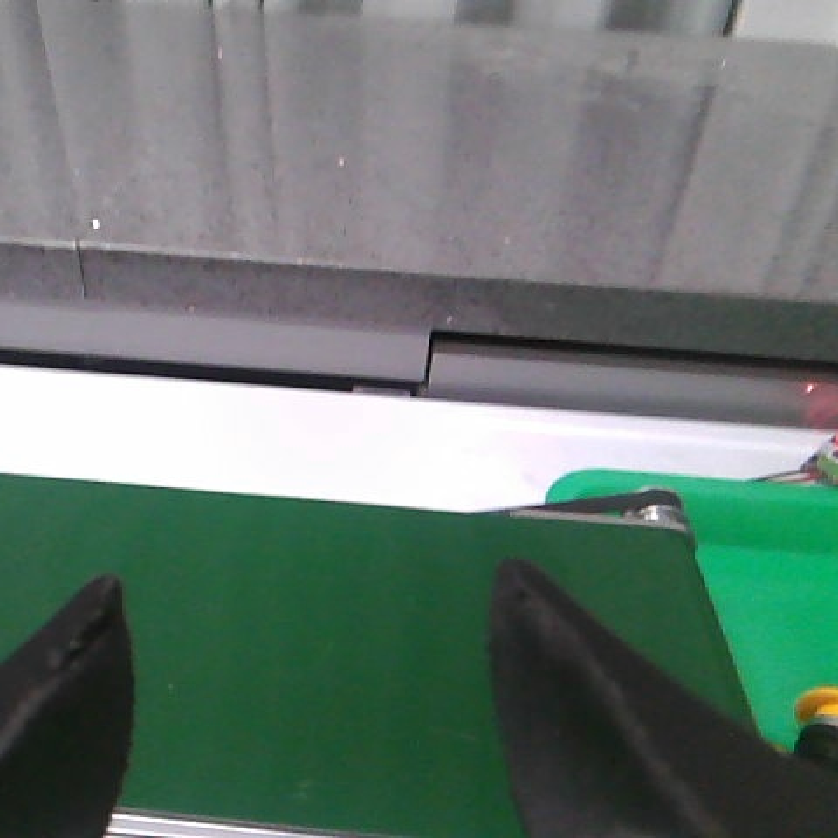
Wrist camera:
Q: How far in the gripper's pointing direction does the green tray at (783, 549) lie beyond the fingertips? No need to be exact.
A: 31 cm
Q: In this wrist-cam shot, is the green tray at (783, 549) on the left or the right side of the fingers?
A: Right
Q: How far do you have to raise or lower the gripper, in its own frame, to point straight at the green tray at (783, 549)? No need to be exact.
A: 17 cm down
